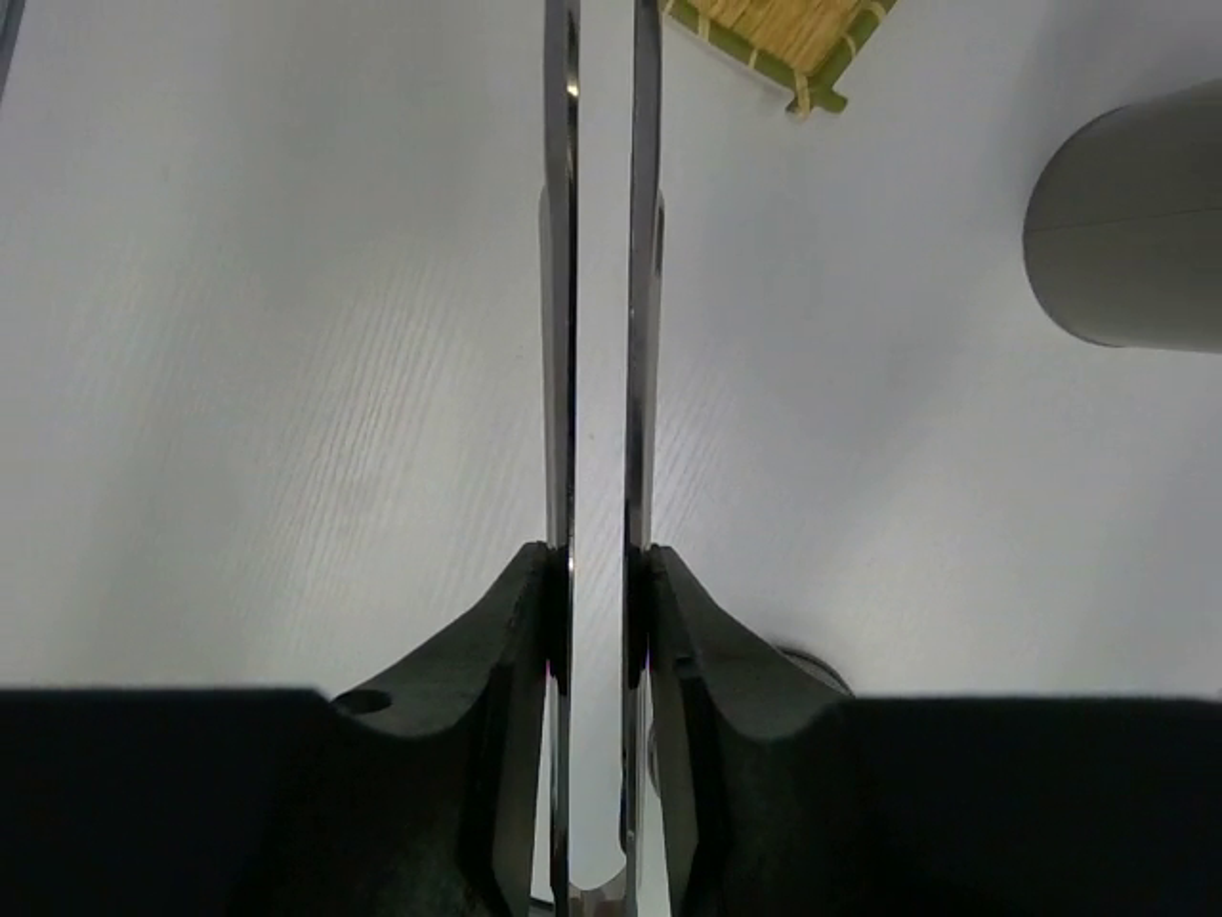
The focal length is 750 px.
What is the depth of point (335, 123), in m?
0.29
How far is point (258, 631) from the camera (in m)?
0.34
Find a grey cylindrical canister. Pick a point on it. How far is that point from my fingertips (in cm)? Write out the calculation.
Where the fingertips would meet: at (604, 562), depth ≈ 14.9 cm
Grey cylindrical canister: at (1121, 234), depth ≈ 27.7 cm
Ahead = object depth − fingertip depth = 27.7 − 14.9 = 12.8 cm
Right of the fingertips ≈ 19.3 cm
Down from the fingertips ≈ -10.6 cm
Distance = √(ahead² + right² + down²) = √(12.8² + 19.3² + (-10.6)²) = 25.5 cm
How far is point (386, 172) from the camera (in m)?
0.30
